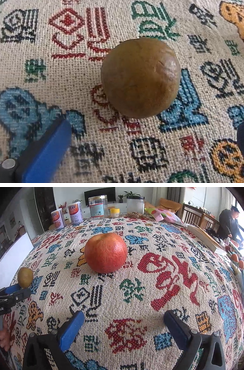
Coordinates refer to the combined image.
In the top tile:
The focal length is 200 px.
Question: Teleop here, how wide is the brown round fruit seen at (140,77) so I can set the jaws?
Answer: 0.045m

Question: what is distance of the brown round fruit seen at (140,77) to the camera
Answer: 0.101m

